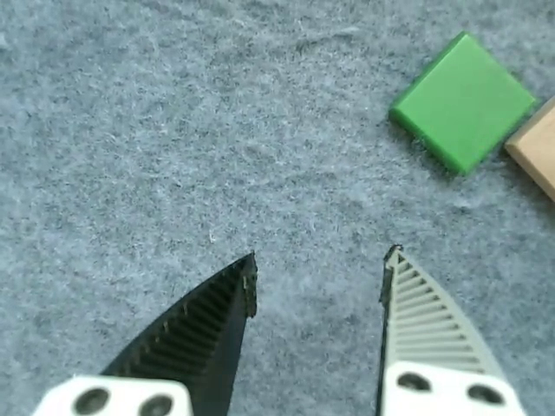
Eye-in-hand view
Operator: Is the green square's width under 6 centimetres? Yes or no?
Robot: yes
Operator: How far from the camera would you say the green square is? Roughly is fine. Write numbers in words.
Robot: thirteen centimetres
